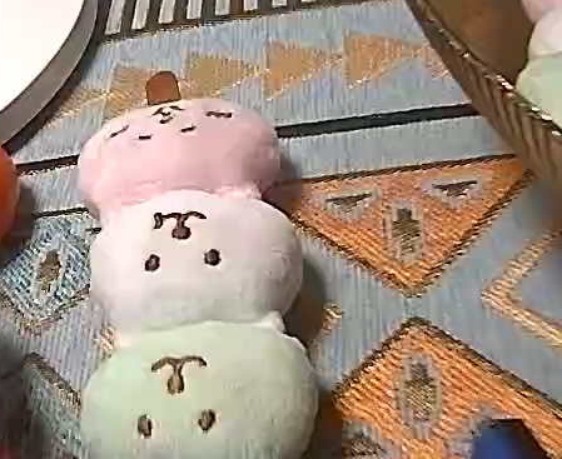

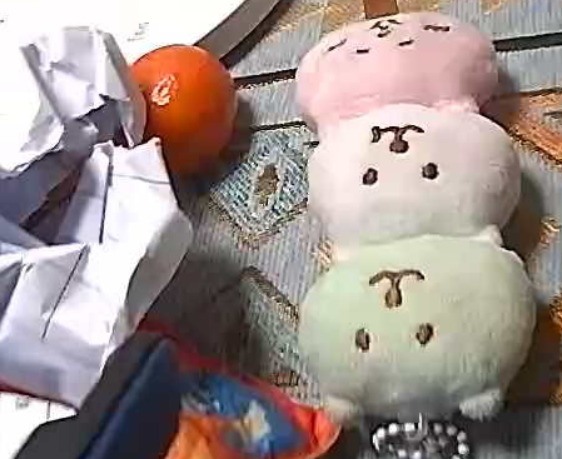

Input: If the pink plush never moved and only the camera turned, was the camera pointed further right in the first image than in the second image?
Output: yes
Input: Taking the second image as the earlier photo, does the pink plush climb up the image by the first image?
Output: no
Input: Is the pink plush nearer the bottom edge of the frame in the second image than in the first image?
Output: no
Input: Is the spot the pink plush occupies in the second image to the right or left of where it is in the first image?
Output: right
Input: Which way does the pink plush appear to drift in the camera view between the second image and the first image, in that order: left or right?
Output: left
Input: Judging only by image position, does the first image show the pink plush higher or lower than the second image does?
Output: lower
